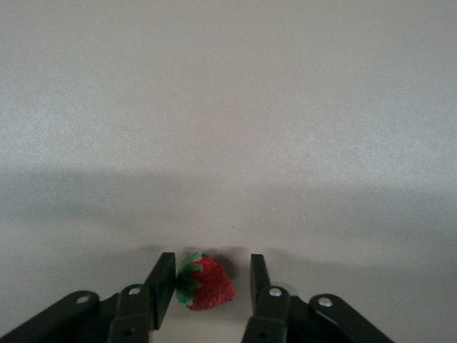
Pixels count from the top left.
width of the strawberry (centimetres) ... 3.0
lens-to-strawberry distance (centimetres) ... 15.3
